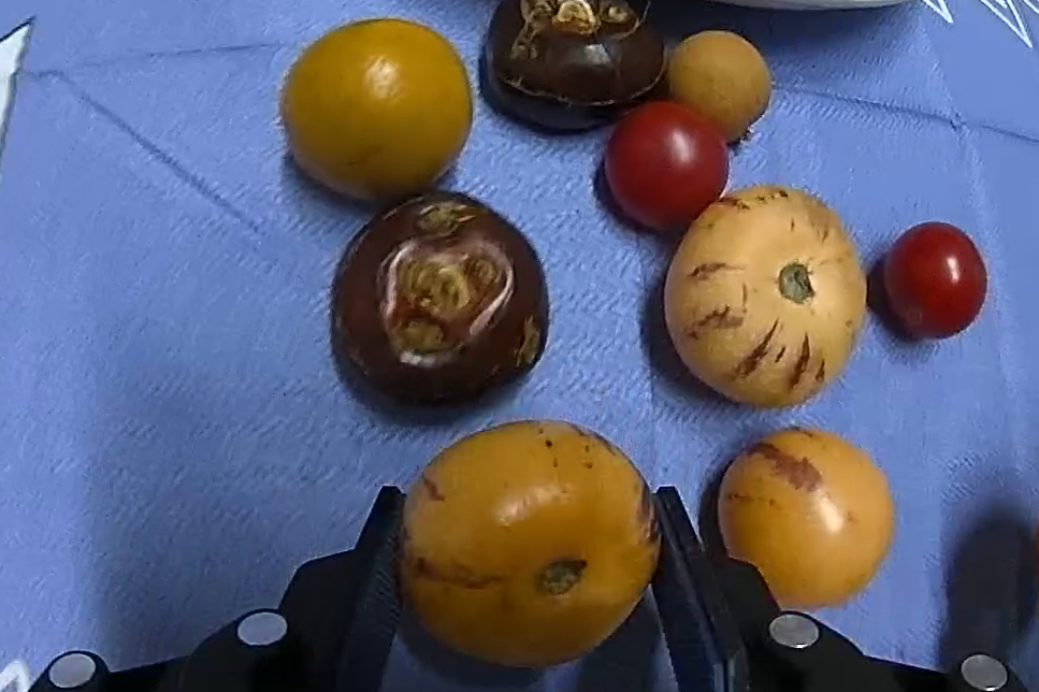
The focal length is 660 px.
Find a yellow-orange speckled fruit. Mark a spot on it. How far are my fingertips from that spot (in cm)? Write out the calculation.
Where the fingertips would meet: at (530, 509), depth ≈ 13.1 cm
Yellow-orange speckled fruit: at (528, 544), depth ≈ 9.2 cm
Ahead = object depth - fingertip depth = 9.2 - 13.1 = -3.9 cm
Right of the fingertips ≈ 0.0 cm
Down from the fingertips ≈ -0.5 cm
Total distance = √(ahead² + right² + down²) = √((-3.9)² + 0.0² + (-0.5)²) = 3.9 cm
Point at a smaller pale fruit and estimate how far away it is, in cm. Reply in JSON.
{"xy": [804, 515], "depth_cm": 11.6}
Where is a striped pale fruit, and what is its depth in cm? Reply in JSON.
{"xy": [763, 293], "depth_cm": 11.9}
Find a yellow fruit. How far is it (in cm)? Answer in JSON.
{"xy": [376, 107], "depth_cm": 10.9}
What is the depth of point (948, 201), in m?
0.17
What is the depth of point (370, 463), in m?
0.13
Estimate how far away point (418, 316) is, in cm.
11.5
